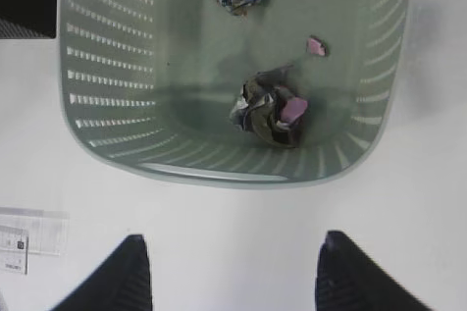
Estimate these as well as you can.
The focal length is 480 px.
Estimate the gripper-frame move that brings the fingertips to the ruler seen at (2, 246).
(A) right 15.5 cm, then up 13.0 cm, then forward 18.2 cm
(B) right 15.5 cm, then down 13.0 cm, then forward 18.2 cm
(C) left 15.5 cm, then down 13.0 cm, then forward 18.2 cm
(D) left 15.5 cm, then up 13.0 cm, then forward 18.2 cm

C

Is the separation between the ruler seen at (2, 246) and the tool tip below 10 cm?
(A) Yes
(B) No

B

